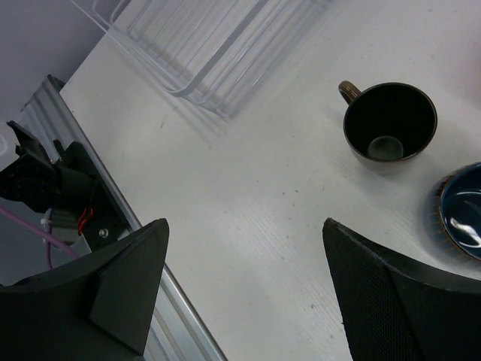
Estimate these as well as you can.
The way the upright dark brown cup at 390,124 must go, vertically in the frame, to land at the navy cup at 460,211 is down.
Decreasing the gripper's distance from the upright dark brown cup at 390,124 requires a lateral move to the right.
